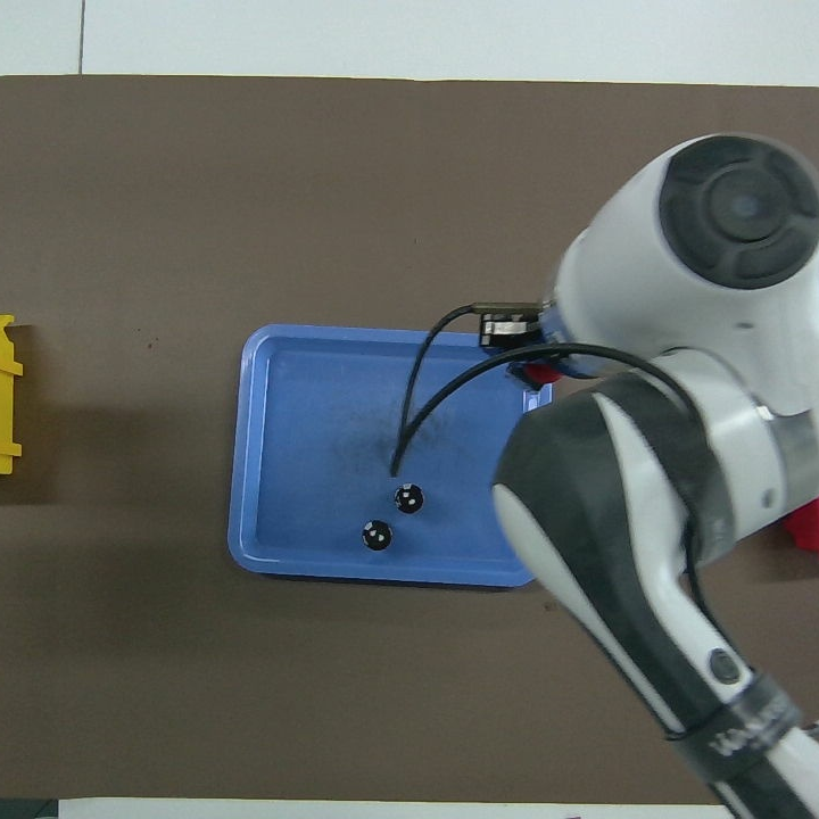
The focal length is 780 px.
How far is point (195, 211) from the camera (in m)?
0.884
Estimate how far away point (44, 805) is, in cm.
80.1
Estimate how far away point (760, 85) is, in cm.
89.6
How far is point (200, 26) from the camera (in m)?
0.913
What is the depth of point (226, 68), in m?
0.903
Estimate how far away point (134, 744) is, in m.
0.815
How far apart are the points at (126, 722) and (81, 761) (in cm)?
5.9
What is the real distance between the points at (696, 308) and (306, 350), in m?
0.584
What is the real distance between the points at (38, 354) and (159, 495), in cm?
20.6
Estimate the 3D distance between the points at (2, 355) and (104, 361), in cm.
10.0
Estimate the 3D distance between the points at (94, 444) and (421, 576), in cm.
38.2
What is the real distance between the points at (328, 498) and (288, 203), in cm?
33.8
